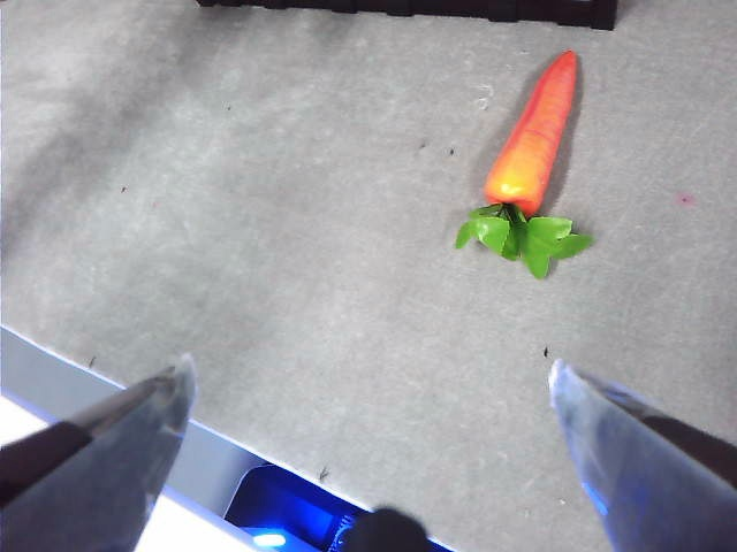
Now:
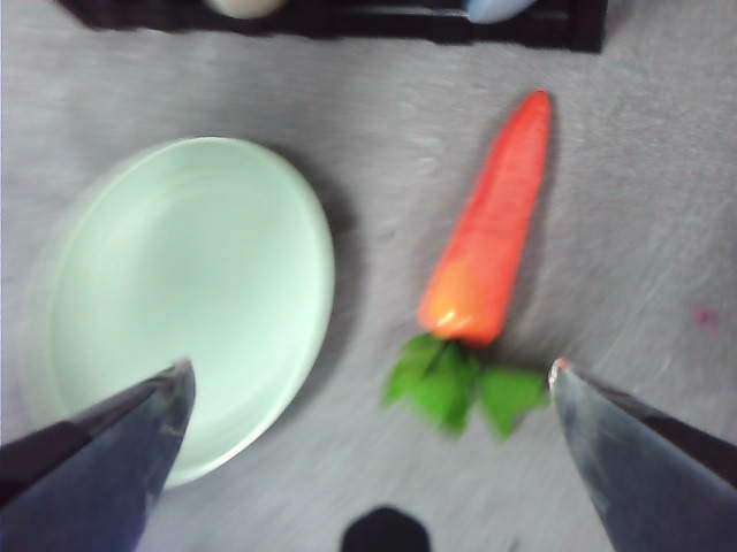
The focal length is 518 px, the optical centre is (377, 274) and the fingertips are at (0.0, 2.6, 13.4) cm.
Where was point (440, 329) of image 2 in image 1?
[498, 196]
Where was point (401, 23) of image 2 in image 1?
[463, 4]
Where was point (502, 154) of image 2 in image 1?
[542, 89]
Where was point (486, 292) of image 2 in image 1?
[532, 173]
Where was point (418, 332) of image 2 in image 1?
[479, 207]
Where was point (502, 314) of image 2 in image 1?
[543, 190]
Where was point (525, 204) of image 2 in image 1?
[559, 122]
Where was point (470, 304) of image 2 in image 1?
[520, 179]
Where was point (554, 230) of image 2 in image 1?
[579, 146]
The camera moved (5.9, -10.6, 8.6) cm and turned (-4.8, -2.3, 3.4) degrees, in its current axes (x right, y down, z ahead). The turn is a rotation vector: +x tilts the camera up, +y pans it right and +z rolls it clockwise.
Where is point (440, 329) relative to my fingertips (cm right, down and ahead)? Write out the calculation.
In image 1: (498, 196)
Lens distortion: small
Without the rotation = (498, 196) rotated by (4.8, 2.3, -3.4) degrees = (516, 142)
Parallax in y = 142 - 329 = -187 px
Pixels from centre = 142 - 274 = -132 px
Depth = (focal length · move down - pixels from centre · move ahead) / parallax = (518 · (-10.6) - (-132) · 8.6) / (-187) = (-5490.8 - (-1135.2)) / (-187) = -4355.6 / (-187) = 23.3 cm
Right of the camera = (x - centre x) · depth / focal length = (440 - 377) · 23.3 / 518 = 2.8 cm
Down from the camera = (y - centre y) · depth / focal length = (329 - 274) · 23.3 / 518 = 2.5 cm
From the fingertips = (right, down, depth) - fingertips = (2.8, 2.5, 23.3) - (0.0, 2.6, 13.4) = (2.8, -0.1, 9.9) cm
Between the fingers? no
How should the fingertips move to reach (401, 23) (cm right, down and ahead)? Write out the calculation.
In image 1: (463, 4)
Lens distortion: small
Without the rotation = (463, 4) rotated by (4.8, 2.3, -3.4) degrees = (471, -62)
Parallax in y = -62 - 23 = -85 px
Pixels from centre = -62 - 274 = -336 px
Depth = (focal length · move down - pixels from centre · move ahead) / parallax = (518 · (-10.6) - (-336) · 8.6) / (-85) = (-5490.8 - (-2889.6)) / (-85) = -2601.2 / (-85) = 30.6 cm
Right of the camera = (x - centre x) · depth / focal length = (401 - 377) · 30.6 / 518 = 1.4 cm
Down from the camera = (y - centre y) · depth / focal length = (23 - 274) · 30.6 / 518 = -14.8 cm
From the fingertips = (right, down, depth) - fingertips = (1.4, -14.8, 30.6) - (0.0, 2.6, 13.4) = (1.4, -17.4, 17.2) cm
Between the fingers? no
